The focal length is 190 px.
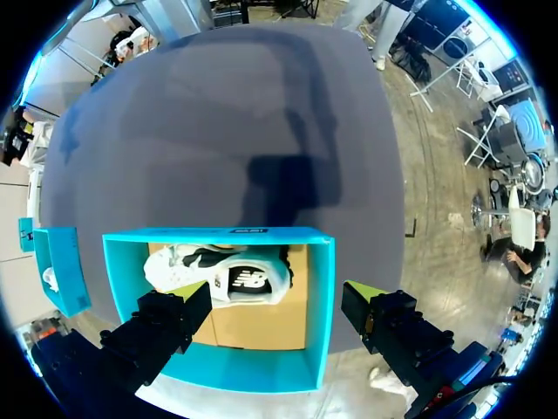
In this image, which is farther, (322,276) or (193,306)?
(322,276)

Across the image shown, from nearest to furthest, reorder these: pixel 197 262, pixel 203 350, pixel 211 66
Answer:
pixel 197 262, pixel 203 350, pixel 211 66

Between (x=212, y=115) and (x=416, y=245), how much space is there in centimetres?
157.4

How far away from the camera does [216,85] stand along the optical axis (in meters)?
0.349

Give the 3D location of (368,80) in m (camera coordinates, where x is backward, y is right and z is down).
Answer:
(-0.355, 0.243, -0.355)

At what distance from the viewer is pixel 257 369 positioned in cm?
27.9

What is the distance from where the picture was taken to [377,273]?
358mm

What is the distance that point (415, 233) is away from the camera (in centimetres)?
116.3

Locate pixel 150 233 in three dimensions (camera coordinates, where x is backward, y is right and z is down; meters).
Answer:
(-0.237, -0.199, 0.031)

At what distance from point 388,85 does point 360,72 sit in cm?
133.5

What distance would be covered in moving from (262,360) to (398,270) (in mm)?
377

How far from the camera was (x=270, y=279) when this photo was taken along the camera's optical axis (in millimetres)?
240

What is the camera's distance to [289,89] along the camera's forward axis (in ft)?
1.156

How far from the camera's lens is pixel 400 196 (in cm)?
35.8

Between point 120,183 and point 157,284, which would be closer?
point 157,284

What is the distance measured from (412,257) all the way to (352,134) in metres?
1.332

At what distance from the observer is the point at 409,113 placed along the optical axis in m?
1.145

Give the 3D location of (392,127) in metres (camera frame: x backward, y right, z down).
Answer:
(-0.357, 0.285, -0.212)

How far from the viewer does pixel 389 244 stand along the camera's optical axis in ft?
1.174

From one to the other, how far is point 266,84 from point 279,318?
1.715ft

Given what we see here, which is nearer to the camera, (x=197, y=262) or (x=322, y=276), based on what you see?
(x=322, y=276)

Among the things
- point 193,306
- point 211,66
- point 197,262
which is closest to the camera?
point 193,306

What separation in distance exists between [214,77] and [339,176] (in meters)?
0.389
